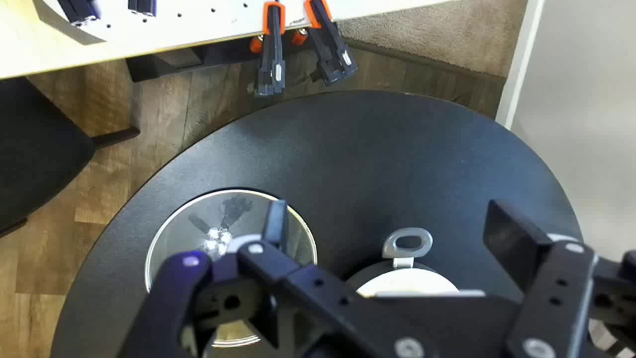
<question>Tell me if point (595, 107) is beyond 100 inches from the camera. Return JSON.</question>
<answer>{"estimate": false}</answer>
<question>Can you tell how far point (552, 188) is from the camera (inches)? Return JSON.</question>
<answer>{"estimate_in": 28.2}</answer>
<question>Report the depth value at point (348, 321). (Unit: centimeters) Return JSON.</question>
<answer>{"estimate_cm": 7.8}</answer>
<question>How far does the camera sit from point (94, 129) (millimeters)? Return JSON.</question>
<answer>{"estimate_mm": 1252}</answer>
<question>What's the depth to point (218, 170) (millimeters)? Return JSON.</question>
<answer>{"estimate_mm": 566}</answer>
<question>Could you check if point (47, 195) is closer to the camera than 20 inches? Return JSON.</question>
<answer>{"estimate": false}</answer>
